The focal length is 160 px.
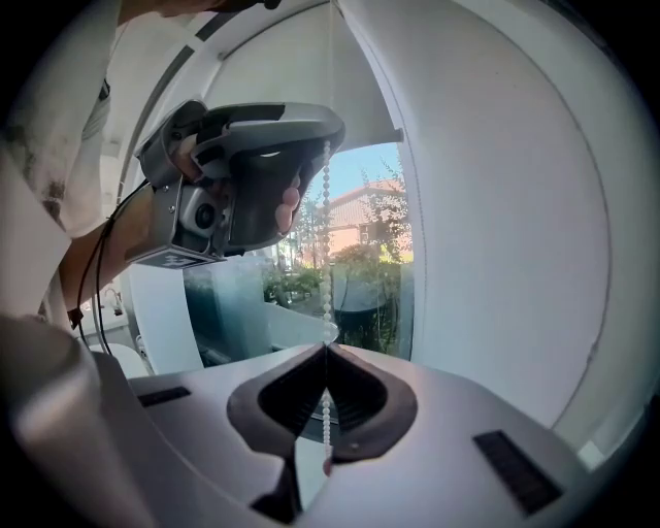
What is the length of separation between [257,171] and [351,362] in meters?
0.15

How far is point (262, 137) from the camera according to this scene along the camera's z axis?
9.5cm

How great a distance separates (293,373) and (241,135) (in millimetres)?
159

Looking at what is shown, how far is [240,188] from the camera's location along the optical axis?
11.7 cm

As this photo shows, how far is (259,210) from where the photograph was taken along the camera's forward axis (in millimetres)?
122

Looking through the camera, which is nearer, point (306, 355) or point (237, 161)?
point (306, 355)

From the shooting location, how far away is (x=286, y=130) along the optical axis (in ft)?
0.31

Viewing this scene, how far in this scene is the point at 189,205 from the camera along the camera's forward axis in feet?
0.31

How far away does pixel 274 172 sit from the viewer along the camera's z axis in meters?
0.12

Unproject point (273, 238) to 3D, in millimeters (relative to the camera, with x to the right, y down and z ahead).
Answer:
(-48, -23, 129)

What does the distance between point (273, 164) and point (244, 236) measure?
0.07 m

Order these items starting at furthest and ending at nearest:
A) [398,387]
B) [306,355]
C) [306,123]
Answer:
[306,123] → [306,355] → [398,387]

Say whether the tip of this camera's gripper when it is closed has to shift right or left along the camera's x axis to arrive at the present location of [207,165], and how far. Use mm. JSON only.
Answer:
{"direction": "left", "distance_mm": 94}

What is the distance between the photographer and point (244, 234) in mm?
124

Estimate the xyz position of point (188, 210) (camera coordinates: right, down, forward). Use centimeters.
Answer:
(-11.2, -4.4, 9.5)

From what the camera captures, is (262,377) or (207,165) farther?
(207,165)

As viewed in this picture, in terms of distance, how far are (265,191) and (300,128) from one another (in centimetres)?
5.8

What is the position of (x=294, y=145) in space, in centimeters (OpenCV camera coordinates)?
(-2.7, -9.3, 10.2)

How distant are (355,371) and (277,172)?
0.15 metres

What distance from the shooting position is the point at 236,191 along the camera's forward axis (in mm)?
117

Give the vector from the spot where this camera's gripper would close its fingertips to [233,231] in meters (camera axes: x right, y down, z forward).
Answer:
(-0.076, -0.083, 0.015)

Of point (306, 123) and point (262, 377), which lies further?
point (306, 123)

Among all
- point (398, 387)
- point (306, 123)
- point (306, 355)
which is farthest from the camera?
point (306, 123)

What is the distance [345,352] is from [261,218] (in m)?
0.12

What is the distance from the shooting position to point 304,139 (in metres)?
0.10

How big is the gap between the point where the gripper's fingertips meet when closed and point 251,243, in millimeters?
96
